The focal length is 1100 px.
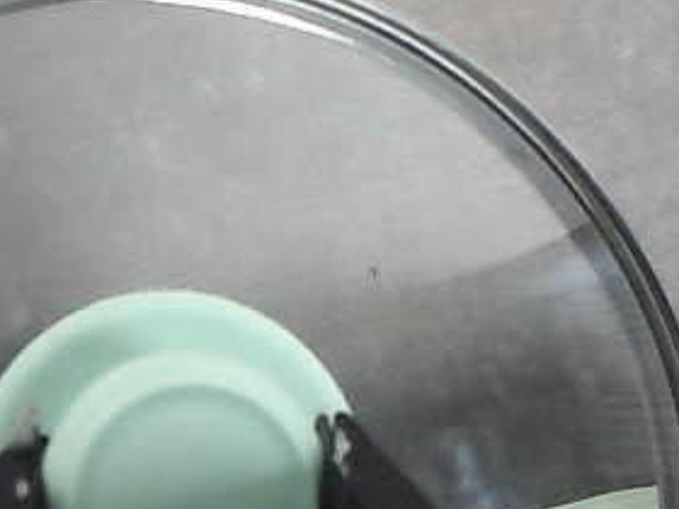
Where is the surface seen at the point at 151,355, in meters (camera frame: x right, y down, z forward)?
(-0.019, 0.010, 0.113)

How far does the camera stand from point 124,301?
121 mm

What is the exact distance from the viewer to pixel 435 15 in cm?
41.1

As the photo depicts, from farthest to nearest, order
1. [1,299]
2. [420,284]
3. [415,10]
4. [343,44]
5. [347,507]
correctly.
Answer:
[415,10], [420,284], [1,299], [343,44], [347,507]

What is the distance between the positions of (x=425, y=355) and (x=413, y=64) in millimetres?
216

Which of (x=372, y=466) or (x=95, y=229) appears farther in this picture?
(x=95, y=229)

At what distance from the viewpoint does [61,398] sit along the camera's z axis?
11.5 cm

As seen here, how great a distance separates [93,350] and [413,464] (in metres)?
0.258

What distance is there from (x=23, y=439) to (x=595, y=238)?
9.4cm

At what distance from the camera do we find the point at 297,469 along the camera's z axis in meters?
0.109

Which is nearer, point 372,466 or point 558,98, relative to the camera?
point 372,466

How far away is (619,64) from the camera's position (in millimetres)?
422

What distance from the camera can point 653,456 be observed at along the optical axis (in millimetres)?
168

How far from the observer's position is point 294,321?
37.5cm

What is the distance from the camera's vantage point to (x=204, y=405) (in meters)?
0.109

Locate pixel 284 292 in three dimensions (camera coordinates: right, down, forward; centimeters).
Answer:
(-1.8, 1.3, 37.5)

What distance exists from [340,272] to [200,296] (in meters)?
0.256

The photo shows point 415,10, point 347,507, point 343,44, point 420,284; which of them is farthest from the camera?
point 415,10

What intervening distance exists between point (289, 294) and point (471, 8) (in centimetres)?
13.0

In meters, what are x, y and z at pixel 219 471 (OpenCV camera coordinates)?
(-0.012, 0.021, 0.108)

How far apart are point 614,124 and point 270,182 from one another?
5.14 inches

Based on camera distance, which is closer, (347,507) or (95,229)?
(347,507)

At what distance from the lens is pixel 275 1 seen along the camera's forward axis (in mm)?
165
